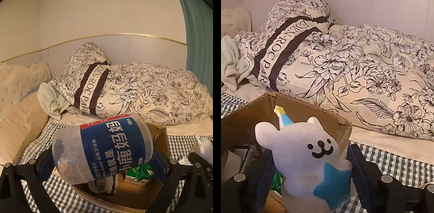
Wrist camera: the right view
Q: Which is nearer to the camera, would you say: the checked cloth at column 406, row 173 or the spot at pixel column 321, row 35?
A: the checked cloth at column 406, row 173
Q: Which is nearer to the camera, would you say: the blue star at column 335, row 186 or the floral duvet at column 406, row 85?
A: the blue star
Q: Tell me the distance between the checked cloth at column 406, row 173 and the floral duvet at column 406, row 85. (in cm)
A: approx. 27.6 centimetres
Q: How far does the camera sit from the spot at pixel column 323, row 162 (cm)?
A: approx. 8.8 centimetres
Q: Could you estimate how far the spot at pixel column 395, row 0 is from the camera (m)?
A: approx. 0.864 metres
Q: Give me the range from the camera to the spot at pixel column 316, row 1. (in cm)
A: approx. 78.9 centimetres
